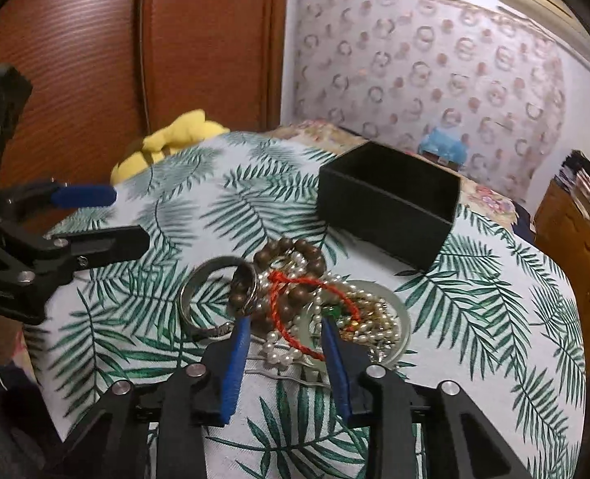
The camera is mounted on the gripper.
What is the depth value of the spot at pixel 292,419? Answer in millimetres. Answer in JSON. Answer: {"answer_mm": 118}
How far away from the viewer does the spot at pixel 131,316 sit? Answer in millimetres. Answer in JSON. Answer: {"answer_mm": 160}
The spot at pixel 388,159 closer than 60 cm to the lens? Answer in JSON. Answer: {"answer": true}
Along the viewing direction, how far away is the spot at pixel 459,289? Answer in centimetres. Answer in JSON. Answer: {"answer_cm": 19.6}
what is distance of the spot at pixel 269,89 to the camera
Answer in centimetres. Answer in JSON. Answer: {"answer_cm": 126.4}
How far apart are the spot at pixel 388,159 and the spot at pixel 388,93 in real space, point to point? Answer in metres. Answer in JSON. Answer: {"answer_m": 1.882}
